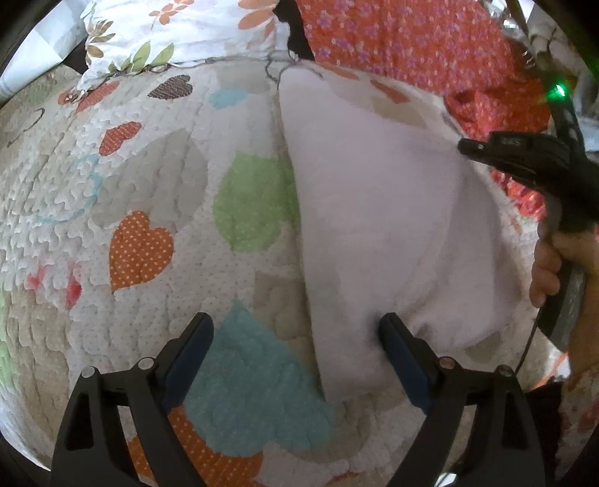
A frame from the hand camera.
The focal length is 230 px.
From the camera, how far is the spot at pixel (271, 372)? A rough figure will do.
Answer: 11 cm
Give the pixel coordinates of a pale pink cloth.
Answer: (366, 209)
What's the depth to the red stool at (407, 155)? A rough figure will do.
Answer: I can't find the red stool in this picture.
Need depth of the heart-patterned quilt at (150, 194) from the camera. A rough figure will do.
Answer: 15 cm
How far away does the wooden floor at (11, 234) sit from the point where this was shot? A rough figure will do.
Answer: I can't see the wooden floor here.
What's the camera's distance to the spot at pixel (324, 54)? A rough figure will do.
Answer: 38 cm
